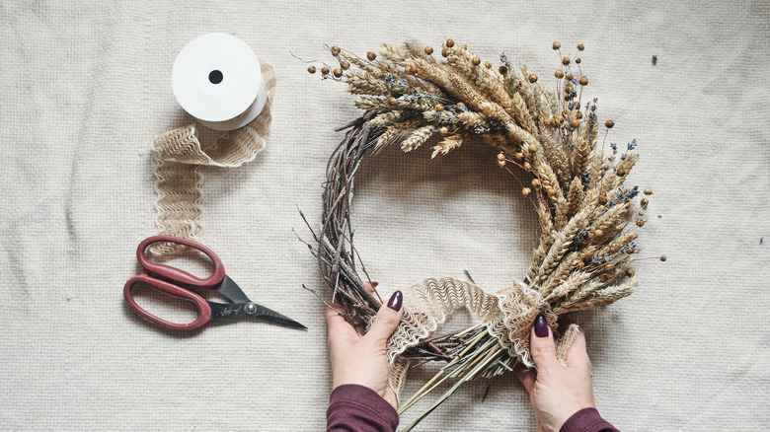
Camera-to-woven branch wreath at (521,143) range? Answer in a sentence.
The range from the camera to the woven branch wreath at (521,143) is 60.8 cm.

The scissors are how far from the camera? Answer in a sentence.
The z-distance from the camera to the scissors is 63.6 cm.

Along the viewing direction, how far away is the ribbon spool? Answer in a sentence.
Measured from the camera, the ribbon spool is 60.8 cm away.

